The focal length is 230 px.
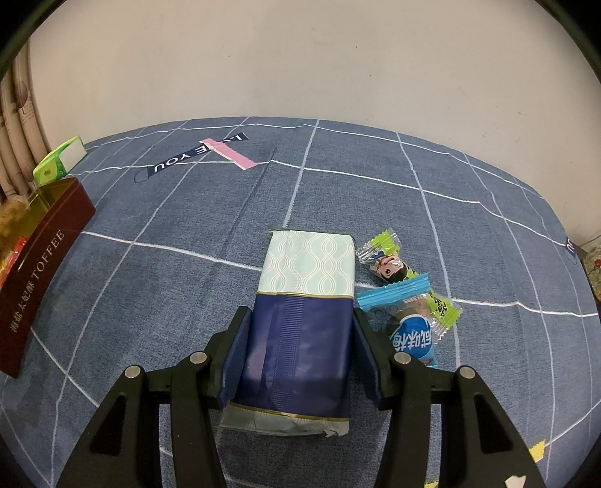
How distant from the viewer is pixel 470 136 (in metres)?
0.269

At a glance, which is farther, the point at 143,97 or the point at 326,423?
the point at 143,97

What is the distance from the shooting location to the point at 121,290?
0.131 metres

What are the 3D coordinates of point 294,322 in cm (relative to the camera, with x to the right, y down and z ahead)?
(-0.3, 3.2, 10.7)

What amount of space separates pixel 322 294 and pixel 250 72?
36.7 centimetres

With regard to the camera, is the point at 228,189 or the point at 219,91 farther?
the point at 219,91

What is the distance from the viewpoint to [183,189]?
20.3 centimetres

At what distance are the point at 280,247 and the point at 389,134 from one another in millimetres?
282

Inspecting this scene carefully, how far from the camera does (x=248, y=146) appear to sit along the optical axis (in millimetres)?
257

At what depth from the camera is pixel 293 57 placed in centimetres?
25.6

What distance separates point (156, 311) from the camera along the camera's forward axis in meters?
0.124

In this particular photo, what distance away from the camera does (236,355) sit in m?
0.084

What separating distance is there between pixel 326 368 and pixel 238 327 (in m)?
0.043

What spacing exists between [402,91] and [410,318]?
1.099ft

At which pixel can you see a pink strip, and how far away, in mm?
[230,152], 250 mm

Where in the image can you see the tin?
[41,240]

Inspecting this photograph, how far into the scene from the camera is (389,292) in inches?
4.45

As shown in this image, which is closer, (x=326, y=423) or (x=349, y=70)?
(x=326, y=423)

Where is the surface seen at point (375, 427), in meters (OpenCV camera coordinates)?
(0.038, 0.085, 0.087)
